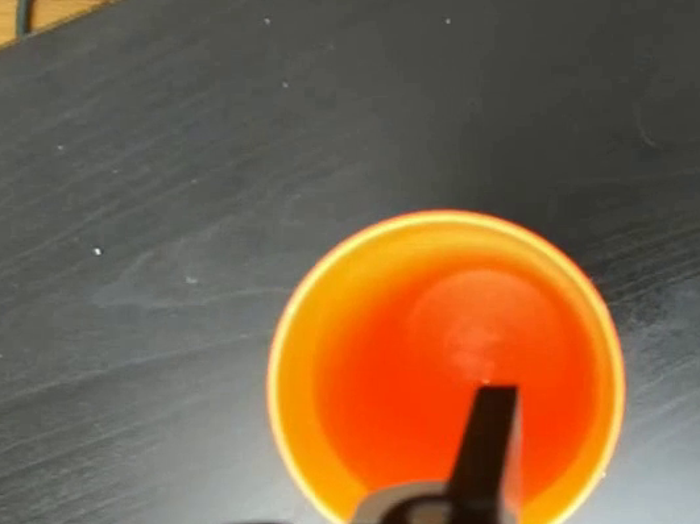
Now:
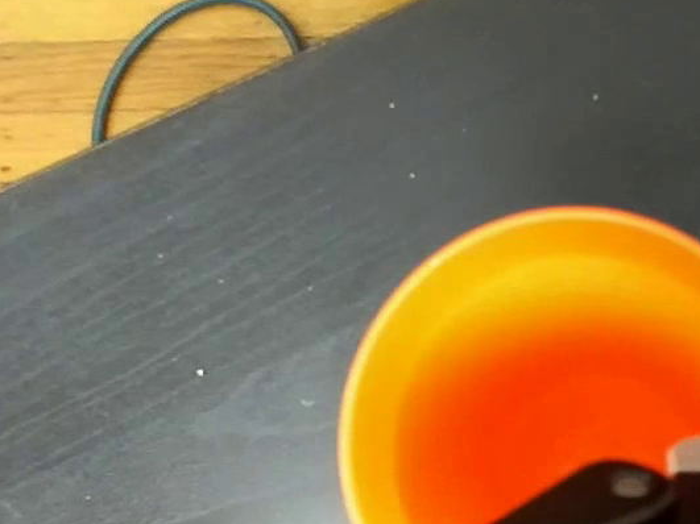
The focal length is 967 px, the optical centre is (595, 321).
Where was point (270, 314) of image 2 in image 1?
[160, 202]
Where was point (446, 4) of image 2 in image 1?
out of view
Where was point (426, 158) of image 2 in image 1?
[298, 70]
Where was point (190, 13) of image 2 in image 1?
out of view
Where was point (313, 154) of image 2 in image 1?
[197, 62]
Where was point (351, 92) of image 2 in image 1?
[231, 7]
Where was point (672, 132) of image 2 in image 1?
[515, 55]
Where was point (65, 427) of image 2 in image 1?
out of view
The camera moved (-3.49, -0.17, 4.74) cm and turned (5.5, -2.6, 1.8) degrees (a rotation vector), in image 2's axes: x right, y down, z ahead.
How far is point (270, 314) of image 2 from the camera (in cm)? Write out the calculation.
Same point in image 1: (160, 202)
Lens distortion: small
Corrected for the turn = (160, 202) rotated by (-5.5, 2.6, -1.8) degrees = (212, 309)
Shift in x = 212 − 270 = -58 px
Pixels from centre = 212 − 595 = -383 px
Depth = (focal length × move right − pixels from centre × move ahead) / shift = (967 × (-3.49) − (-383) × 4.74) / (-58) = (-3374.83 − (-1815.42)) / (-58) = -1559.41 / (-58) = 26.9 cm
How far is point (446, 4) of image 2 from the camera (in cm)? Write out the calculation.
Same point in image 1: out of view, so can't triangulate
Depth by eye ≈ 26.7 cm
